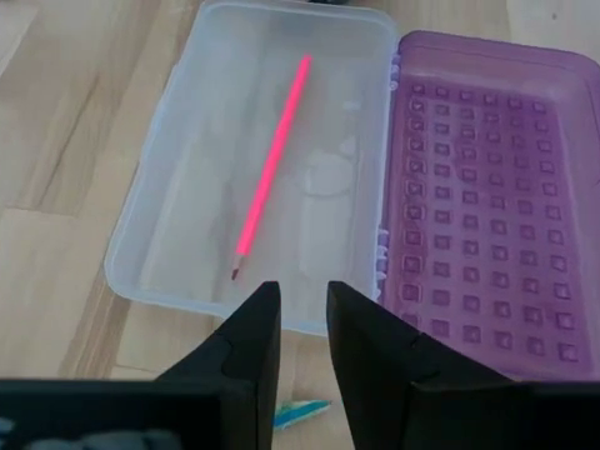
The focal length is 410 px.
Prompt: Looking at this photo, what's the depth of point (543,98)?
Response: 30.2 centimetres

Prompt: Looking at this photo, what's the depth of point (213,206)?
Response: 24.4 centimetres

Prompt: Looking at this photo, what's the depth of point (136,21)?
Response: 30.6 centimetres

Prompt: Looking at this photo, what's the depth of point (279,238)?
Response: 23.9 centimetres

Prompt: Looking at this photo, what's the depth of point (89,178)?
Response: 24.6 centimetres

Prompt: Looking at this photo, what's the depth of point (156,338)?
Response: 21.0 centimetres

